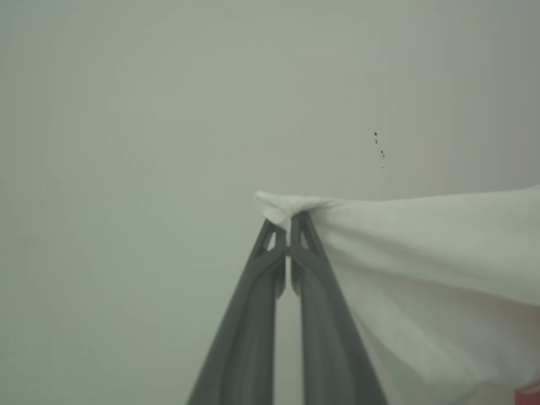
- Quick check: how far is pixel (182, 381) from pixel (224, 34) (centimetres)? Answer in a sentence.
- A string stretched from pixel (182, 381) to pixel (224, 34) would measure 49.8 centimetres.
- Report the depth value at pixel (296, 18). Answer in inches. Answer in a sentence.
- The camera is separated from pixel (296, 18) by 14.4 inches.
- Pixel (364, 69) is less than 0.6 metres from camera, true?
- Yep.
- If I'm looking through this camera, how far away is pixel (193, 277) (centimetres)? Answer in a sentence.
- Pixel (193, 277) is at a depth of 39.8 centimetres.
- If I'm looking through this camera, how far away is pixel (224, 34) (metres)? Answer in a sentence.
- Pixel (224, 34) lies at roughly 0.380 metres from the camera.
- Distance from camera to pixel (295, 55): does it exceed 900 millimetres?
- Nope.
